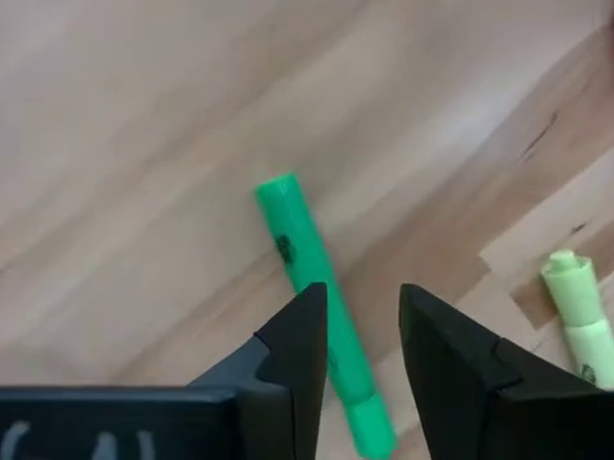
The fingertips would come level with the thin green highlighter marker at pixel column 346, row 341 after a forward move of 5.0 centimetres.
